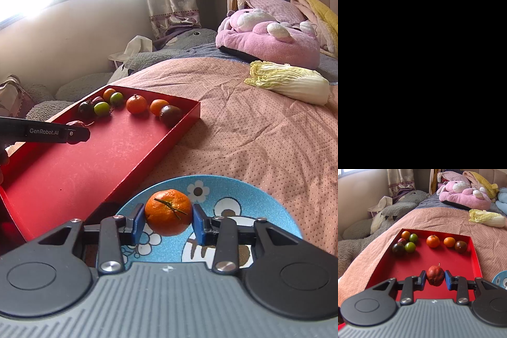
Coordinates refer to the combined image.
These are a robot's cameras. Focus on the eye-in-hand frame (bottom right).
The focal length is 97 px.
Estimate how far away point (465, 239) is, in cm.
31.5
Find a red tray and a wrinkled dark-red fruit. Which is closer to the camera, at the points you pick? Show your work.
Red tray: at (475, 258), depth ≈ 24.2 cm
Wrinkled dark-red fruit: at (435, 277), depth ≈ 13.3 cm
Comparison: 13.3 < 24.2
Answer: wrinkled dark-red fruit
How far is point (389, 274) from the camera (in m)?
0.213
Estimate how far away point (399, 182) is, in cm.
111.6
